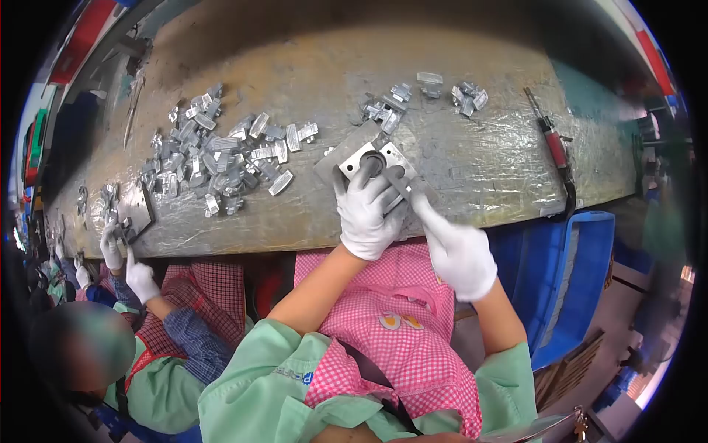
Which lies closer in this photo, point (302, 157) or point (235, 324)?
point (302, 157)

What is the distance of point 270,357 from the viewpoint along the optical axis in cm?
22.2

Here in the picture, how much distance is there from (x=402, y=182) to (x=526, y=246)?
0.564 m

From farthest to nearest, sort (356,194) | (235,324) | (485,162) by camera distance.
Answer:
(235,324) → (485,162) → (356,194)

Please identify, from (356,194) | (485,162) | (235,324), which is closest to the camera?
(356,194)

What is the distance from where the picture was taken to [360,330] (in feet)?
0.923

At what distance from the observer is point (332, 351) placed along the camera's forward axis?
0.215 meters

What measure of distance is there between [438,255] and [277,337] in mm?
237

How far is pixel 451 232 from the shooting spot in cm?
24.8

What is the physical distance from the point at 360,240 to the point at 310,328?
0.559 feet

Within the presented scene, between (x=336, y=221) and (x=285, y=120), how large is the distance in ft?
0.645

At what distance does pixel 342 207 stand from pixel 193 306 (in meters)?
0.543

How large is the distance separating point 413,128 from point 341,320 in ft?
1.110

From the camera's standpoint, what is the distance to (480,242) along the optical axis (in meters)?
0.244

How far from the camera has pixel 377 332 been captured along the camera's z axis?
10.49 inches

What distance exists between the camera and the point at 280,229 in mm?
373

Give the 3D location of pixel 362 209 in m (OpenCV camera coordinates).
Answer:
(0.009, -0.007, 0.288)

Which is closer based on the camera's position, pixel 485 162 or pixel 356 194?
pixel 356 194

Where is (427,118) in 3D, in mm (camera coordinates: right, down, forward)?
(122, -164, 348)

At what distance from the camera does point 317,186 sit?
0.361 meters

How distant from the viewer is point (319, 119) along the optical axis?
0.354 m

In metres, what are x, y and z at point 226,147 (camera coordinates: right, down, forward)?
(-0.217, -0.113, 0.322)
